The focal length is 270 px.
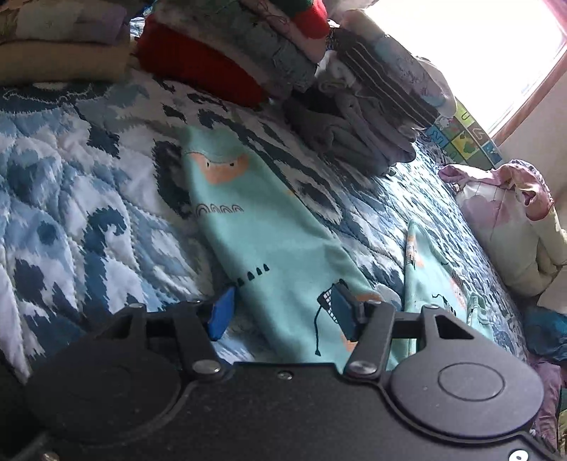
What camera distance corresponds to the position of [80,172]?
0.134 meters

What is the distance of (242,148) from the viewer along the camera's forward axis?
0.232 meters

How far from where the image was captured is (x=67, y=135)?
13.9 centimetres

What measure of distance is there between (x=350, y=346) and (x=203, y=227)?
0.130 metres

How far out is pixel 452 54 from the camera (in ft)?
3.864

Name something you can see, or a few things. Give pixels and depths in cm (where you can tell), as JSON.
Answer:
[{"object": "blue-and-white quilt", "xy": [70, 199], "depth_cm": 12.2}, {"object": "teal garment", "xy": [269, 234], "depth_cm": 18.8}, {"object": "bright window", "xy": [461, 50]}]

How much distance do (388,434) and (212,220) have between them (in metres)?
0.149

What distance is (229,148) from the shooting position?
0.223 meters

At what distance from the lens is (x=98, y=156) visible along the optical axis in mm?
150

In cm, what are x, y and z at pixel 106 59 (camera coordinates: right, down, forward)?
(-17.5, -16.5, 17.3)

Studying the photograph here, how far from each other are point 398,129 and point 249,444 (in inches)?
17.13

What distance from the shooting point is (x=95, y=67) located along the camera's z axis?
169mm

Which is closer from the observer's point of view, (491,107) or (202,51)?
(202,51)

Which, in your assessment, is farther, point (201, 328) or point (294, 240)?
point (294, 240)

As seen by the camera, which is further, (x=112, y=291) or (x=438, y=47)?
(x=438, y=47)

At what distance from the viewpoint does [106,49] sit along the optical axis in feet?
0.551

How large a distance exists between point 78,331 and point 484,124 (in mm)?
2053

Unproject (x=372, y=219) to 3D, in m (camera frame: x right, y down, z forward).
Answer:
(0.111, -0.012, 0.326)
